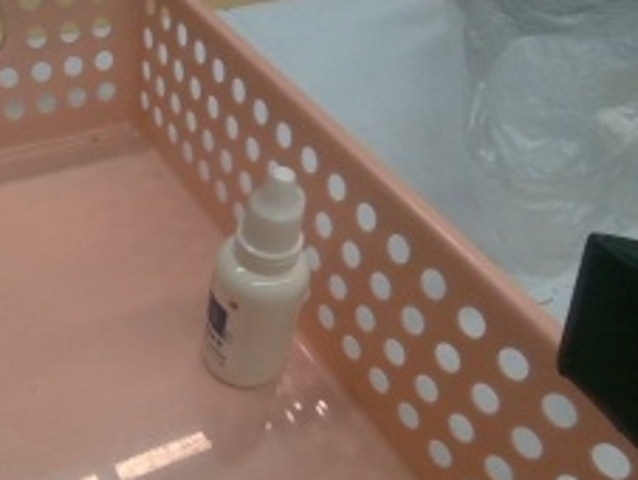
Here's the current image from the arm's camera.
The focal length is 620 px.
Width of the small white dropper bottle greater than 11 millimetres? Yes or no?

Yes

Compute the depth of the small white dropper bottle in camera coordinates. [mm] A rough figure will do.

181

